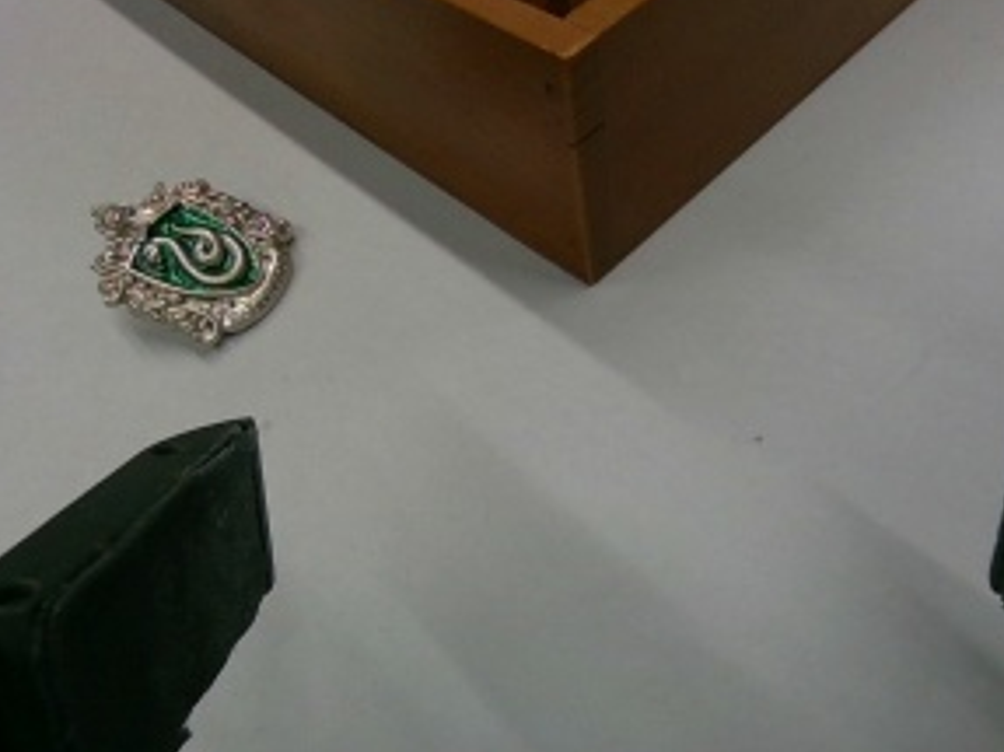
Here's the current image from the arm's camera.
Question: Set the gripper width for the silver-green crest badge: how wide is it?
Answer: 1.6 inches

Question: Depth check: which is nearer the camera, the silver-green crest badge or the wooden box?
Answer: the wooden box

